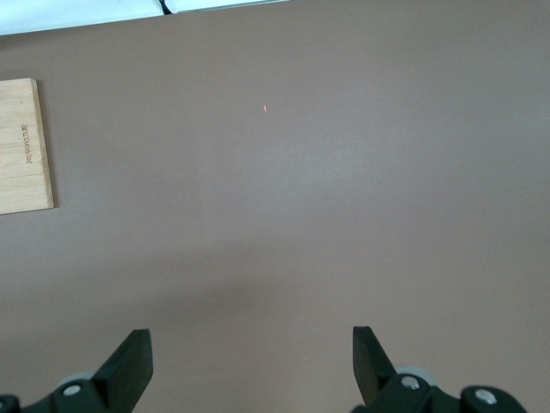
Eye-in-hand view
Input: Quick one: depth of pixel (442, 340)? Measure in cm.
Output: 64.1 centimeters.
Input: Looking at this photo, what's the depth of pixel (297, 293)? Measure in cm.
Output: 64.1 centimeters.
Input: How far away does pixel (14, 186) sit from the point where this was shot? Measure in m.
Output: 0.625 meters.
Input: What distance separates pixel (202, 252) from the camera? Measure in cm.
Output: 64.0 centimeters.
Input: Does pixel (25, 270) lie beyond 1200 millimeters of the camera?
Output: No.
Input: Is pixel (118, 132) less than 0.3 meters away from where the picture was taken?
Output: No.
